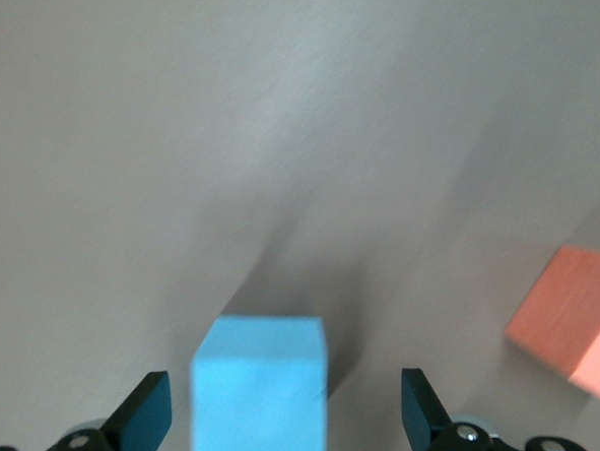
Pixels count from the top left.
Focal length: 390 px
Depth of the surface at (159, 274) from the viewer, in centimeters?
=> It's about 22.5 cm away.
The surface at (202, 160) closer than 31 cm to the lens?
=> yes
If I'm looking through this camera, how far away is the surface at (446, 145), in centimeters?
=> I'd say 22.0 cm.
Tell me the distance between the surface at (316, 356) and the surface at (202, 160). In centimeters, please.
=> They're about 12.0 cm apart.
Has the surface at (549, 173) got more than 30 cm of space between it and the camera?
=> no
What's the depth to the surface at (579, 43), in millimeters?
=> Approximately 216 mm.
